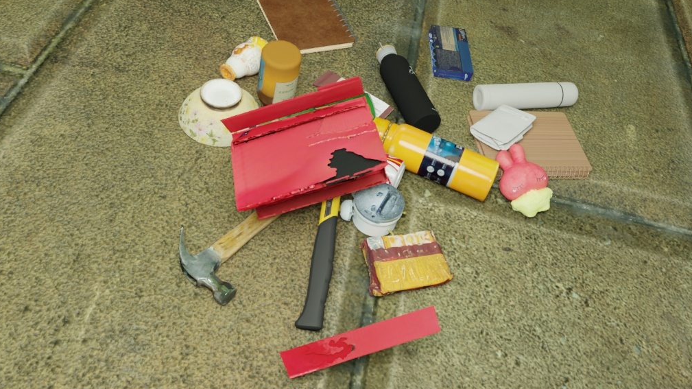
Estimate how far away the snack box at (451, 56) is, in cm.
136.1
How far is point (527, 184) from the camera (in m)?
1.10
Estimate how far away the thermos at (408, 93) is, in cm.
123.6
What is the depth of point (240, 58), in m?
1.16
